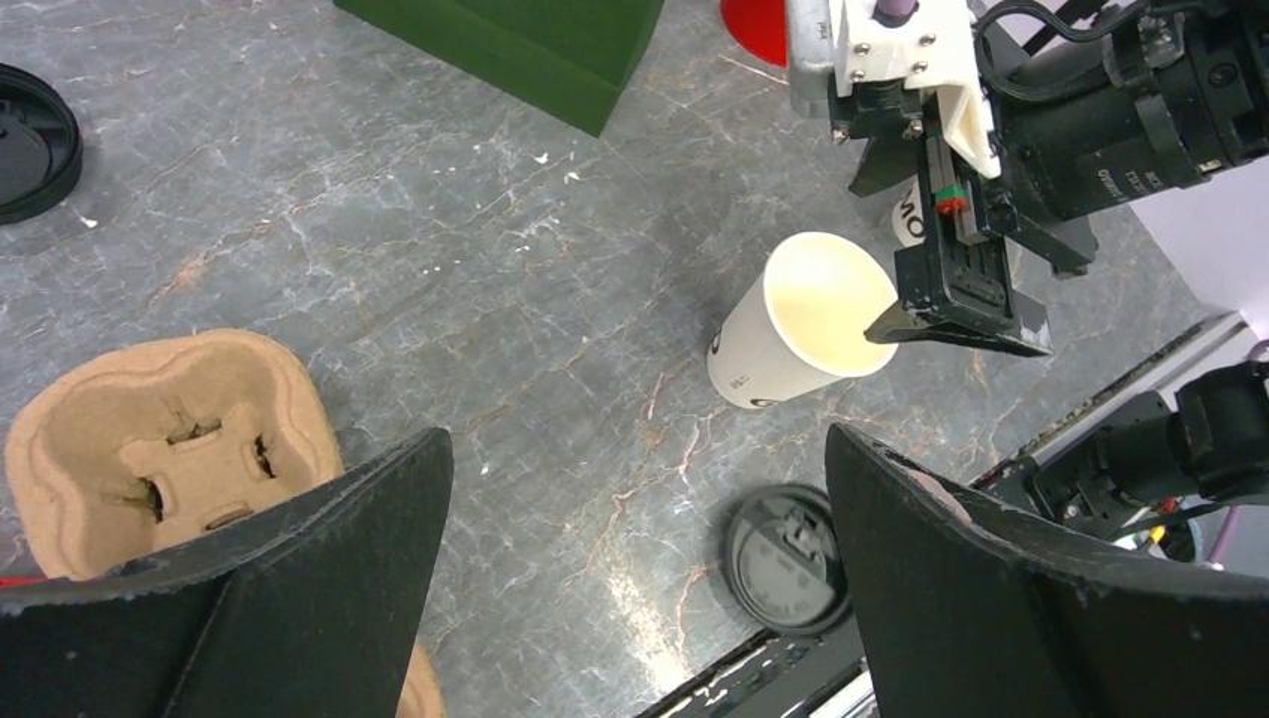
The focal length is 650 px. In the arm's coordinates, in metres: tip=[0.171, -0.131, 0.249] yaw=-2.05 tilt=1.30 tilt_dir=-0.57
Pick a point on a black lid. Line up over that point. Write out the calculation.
Black lid: at (41, 145)
Where the gripper would land: (510, 555)
Error right in the image ~ -0.270 m
Error up in the image ~ 0.202 m
Image right, in the arm's axes = (cos(yaw), sin(yaw)) = (cos(-2.05), sin(-2.05)) = (-0.461, -0.887)
Image up, in the arm's axes = (-sin(yaw), cos(yaw)) = (0.887, -0.461)
Move = error right * image right + error up * image up = -0.270 * (-0.461, -0.887) + 0.202 * (0.887, -0.461) = (0.304, 0.146) m
Goal = tip + move = (0.171, -0.131) + (0.304, 0.146) = (0.475, 0.015) m
Length of the move = sqrt(0.304**2 + 0.146**2) = 0.337 m
Lined up already (within 0.02 m)? 0.337 >= 0.02, so no
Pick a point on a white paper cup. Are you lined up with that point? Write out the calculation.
White paper cup: at (790, 344)
Where the gripper would land: (510, 555)
Error right in the image ~ 0.125 m
Error up in the image ~ 0.099 m
Image right, in the arm's axes = (cos(yaw), sin(yaw)) = (cos(-2.05), sin(-2.05)) = (-0.461, -0.887)
Image up, in the arm's axes = (-sin(yaw), cos(yaw)) = (0.887, -0.461)
Move = error right * image right + error up * image up = 0.125 * (-0.461, -0.887) + 0.099 * (0.887, -0.461) = (0.030, -0.157) m
Goal = tip + move = (0.171, -0.131) + (0.030, -0.157) = (0.201, -0.288) m
Length of the move = sqrt(0.030**2 + (-0.157)**2) = 0.160 m
Lined up (within 0.02 m)? 0.160 >= 0.02, so no
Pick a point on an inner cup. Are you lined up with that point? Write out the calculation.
Inner cup: at (831, 292)
Where the gripper would land: (510, 555)
Error right in the image ~ 0.177 m
Error up in the image ~ 0.156 m
Image right, in the arm's axes = (cos(yaw), sin(yaw)) = (cos(-2.05), sin(-2.05)) = (-0.461, -0.887)
Image up, in the arm's axes = (-sin(yaw), cos(yaw)) = (0.887, -0.461)
Move = error right * image right + error up * image up = 0.177 * (-0.461, -0.887) + 0.156 * (0.887, -0.461) = (0.057, -0.229) m
Goal = tip + move = (0.171, -0.131) + (0.057, -0.229) = (0.228, -0.360) m
Length of the move = sqrt(0.057**2 + (-0.229)**2) = 0.236 m
Lined up (within 0.02 m)? 0.236 >= 0.02, so no
